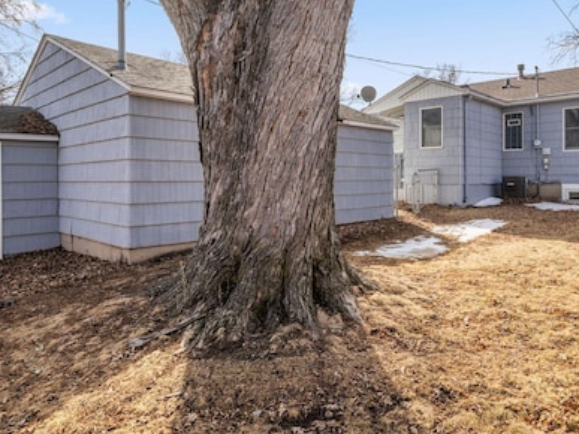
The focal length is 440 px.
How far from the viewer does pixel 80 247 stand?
24.8 ft

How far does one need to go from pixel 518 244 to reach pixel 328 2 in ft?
18.1

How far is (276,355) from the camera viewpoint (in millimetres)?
2777

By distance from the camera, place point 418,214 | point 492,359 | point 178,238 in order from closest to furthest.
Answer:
point 492,359
point 178,238
point 418,214

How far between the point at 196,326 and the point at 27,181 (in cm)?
617

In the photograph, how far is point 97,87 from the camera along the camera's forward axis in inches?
266

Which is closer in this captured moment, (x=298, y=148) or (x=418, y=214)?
(x=298, y=148)

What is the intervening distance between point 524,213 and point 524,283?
22.3 ft

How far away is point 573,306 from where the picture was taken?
382 cm

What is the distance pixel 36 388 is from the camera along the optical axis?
9.98 feet

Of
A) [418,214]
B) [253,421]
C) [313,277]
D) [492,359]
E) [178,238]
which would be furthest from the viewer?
[418,214]

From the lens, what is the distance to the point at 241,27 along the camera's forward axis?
3.00 m

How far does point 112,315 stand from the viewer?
155 inches

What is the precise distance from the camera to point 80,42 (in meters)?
7.79

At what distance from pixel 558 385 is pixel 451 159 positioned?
33.4 ft

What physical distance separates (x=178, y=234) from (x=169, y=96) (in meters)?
2.01

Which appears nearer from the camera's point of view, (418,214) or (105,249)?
(105,249)

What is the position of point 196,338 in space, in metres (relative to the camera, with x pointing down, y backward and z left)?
(0.79, -3.06, 0.60)

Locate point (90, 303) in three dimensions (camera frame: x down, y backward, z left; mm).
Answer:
(829, -4646, 1948)

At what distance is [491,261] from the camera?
570 centimetres

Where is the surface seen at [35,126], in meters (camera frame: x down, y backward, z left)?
(-1.62, -8.00, 4.41)

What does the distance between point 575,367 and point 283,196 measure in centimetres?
216

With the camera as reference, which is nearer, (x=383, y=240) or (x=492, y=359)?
(x=492, y=359)
